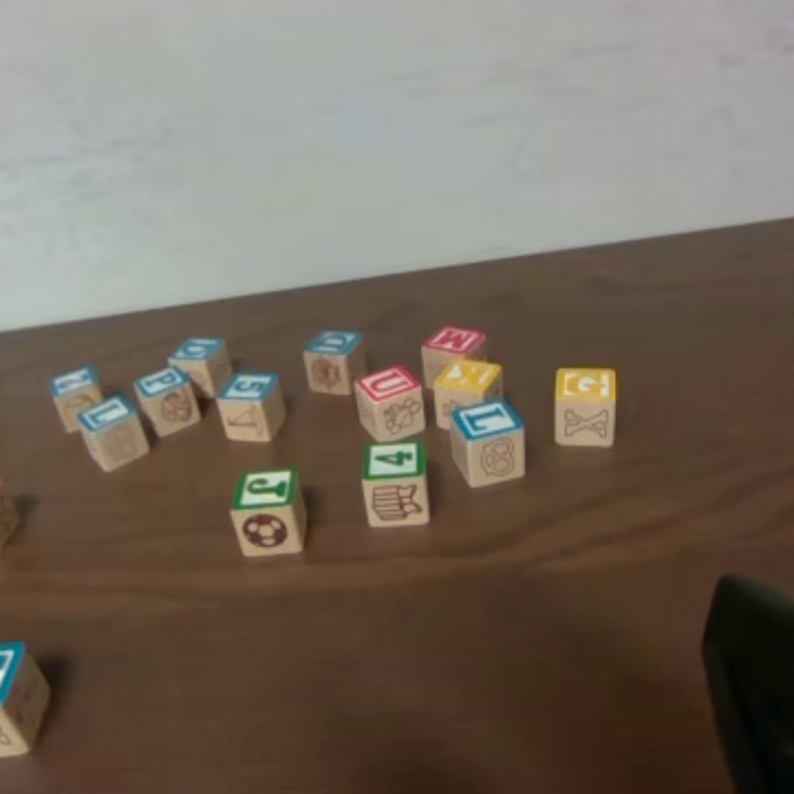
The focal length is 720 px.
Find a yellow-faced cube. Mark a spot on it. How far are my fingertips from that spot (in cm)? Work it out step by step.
Where the fingertips would meet: pixel (324, 656), depth: about 9.5 cm
Yellow-faced cube: pixel (585, 387), depth: about 38.2 cm
Ahead = object depth - fingertip depth = 38.2 - 9.5 = 28.7 cm
Right of the fingertips: about 13.9 cm
Down from the fingertips: about -3.8 cm
Straight-line distance = sqrt(ahead^2 + right^2 + down^2) = sqrt(28.7^2 + 13.9^2 + (-3.8)^2) = 32.1 cm
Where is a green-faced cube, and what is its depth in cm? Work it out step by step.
Location: (393, 462)
Opposite edges: (391, 444), (398, 525)
Size in the image = sqrt((398 - 391)^2 + (525 - 444)^2) = 81 px
Real size: about 4.0 cm
Depth = focal length * real size / size in the image = 720 * 4.0 / 81 = 35.6 cm
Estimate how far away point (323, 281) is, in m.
0.629
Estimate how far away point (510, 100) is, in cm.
55.2
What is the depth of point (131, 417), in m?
0.428
